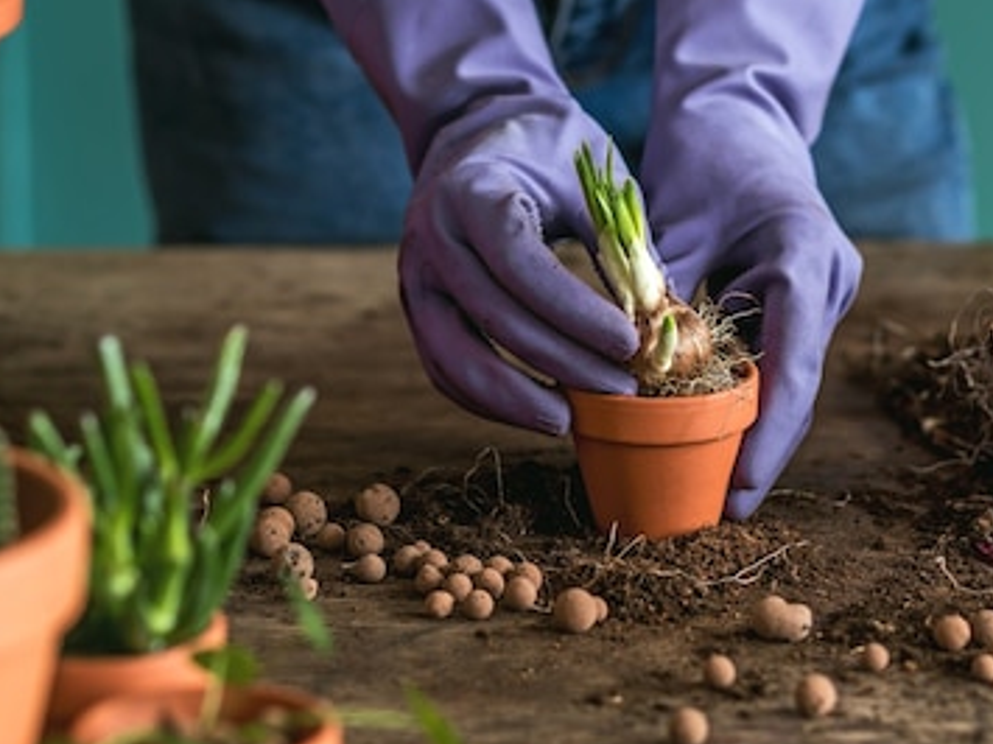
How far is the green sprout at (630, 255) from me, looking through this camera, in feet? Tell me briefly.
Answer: The depth of the green sprout at (630, 255) is 4.0 ft.
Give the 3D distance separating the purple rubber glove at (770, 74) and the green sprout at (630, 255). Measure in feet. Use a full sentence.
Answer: distance from the purple rubber glove at (770, 74) to the green sprout at (630, 255) is roughly 0.6 ft
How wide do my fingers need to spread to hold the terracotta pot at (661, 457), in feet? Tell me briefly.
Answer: Width-wise, the terracotta pot at (661, 457) comes in at 0.2 ft.
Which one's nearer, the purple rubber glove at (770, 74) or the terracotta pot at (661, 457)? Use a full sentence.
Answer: Of the two, the purple rubber glove at (770, 74) and the terracotta pot at (661, 457), the one nearest the camera is the terracotta pot.
